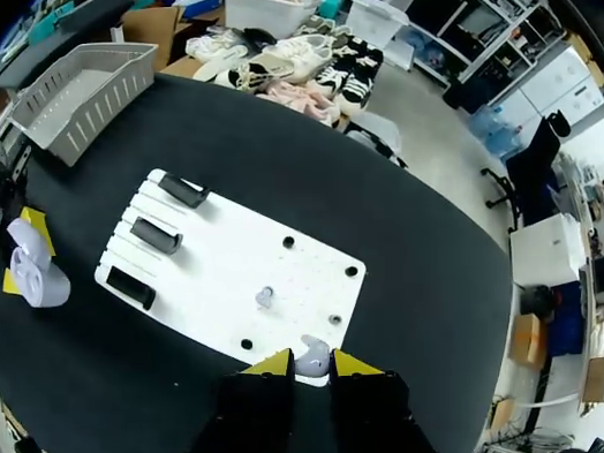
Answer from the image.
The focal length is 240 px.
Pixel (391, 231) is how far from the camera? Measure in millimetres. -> 328
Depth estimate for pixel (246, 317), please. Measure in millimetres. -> 236
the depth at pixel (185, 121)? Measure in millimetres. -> 315
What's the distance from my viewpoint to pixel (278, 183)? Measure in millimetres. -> 310
